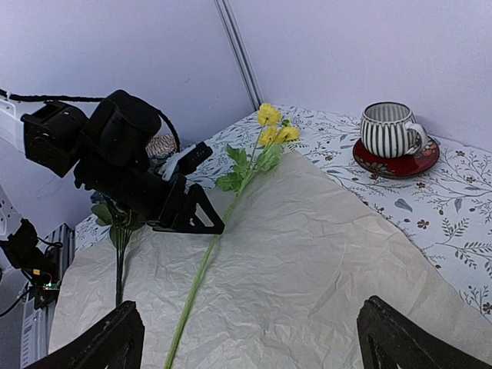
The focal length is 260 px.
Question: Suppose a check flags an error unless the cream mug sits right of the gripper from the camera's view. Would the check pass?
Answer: yes

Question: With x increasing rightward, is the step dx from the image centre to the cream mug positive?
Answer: yes

